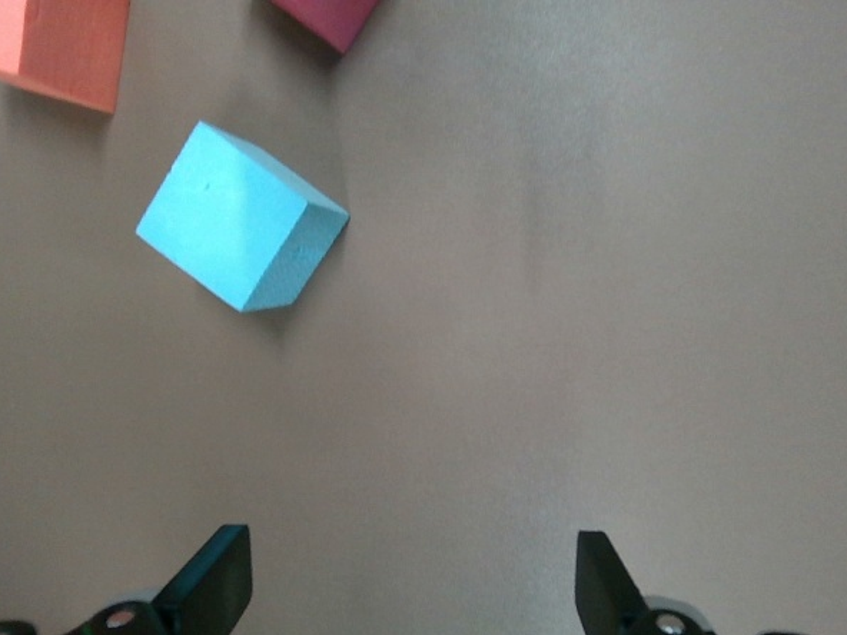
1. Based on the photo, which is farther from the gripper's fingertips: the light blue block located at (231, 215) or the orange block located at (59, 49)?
The orange block.
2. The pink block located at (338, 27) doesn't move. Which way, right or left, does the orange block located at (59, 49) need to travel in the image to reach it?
Right.
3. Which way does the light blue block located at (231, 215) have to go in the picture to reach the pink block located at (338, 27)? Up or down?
Up.
